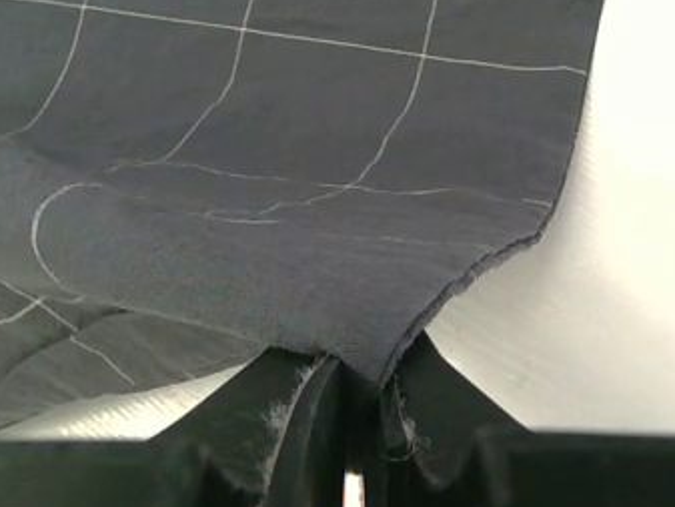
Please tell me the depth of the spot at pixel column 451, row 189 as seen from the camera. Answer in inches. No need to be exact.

13 in

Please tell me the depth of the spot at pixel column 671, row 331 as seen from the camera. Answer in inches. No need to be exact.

12 in

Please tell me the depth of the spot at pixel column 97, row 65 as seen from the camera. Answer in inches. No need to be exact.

15 in

